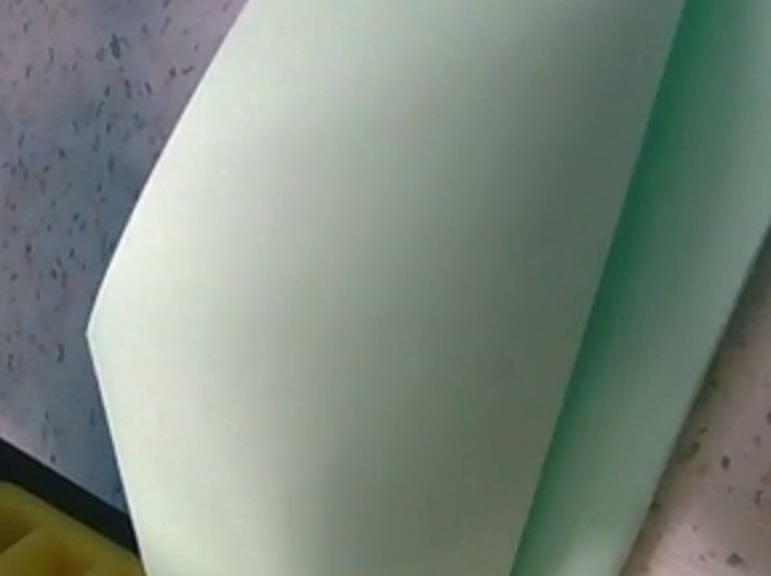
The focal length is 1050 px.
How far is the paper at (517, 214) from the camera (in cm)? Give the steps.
True size ≈ 5.3 cm
Opposite edges: (207, 79), (730, 307)
Apparent size = √((730 - 207)² + (307 - 79)²) = 571 px
Distance from the camera = focal length · true size / apparent size = 1050 · 5.3 / 571 = 9.7 cm
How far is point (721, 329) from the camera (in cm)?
10.0
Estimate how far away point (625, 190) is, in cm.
9.6
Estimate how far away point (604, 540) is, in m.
0.108
